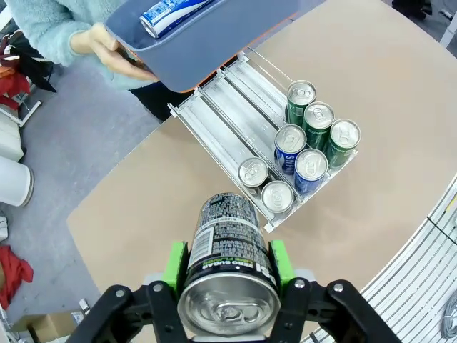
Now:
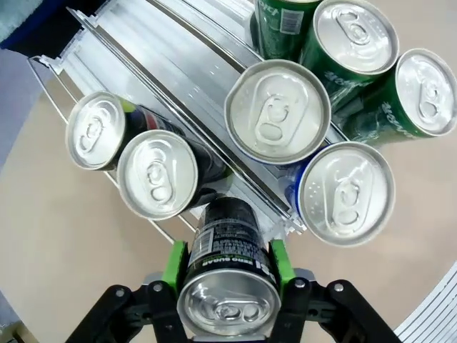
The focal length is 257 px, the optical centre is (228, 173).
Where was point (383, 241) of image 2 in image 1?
[350, 221]
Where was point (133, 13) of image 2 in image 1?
[226, 93]
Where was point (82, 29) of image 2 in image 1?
[194, 94]
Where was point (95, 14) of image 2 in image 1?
[202, 87]
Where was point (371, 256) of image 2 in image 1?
[343, 229]
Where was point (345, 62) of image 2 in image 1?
[313, 125]
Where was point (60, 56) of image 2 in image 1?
[178, 106]
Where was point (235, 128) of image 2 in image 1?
[277, 143]
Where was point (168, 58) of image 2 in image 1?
[244, 121]
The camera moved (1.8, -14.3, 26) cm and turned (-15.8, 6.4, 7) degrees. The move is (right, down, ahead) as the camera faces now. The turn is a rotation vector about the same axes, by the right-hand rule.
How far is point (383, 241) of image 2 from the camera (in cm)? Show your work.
Match in image 1: (350, 221)
Lens distortion: too large to triangulate
Depth by eye ~ 24.8 cm
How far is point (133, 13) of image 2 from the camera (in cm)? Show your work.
Match in image 1: (226, 93)
Lens distortion: too large to triangulate
Depth by eye ~ 27.0 cm
